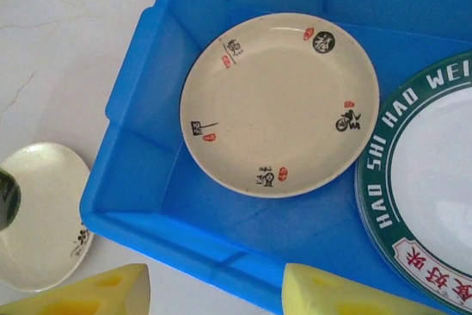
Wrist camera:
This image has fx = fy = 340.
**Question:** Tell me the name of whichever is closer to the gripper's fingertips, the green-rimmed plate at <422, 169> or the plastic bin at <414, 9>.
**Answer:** The green-rimmed plate.

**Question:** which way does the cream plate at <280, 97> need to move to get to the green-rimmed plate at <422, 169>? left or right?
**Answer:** Right.

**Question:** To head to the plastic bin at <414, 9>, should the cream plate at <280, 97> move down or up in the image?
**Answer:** Up.

